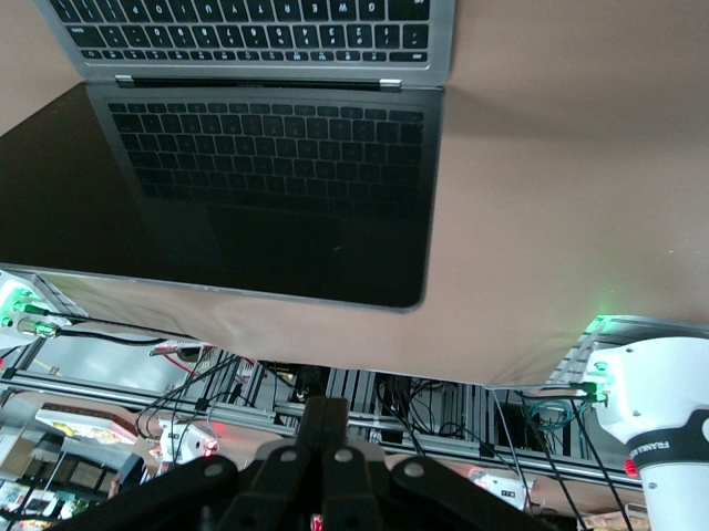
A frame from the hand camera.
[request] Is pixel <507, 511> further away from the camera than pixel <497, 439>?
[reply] No.
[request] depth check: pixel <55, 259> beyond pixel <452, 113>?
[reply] No.
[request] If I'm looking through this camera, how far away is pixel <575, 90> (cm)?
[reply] The camera is 30.1 centimeters from pixel <575, 90>.
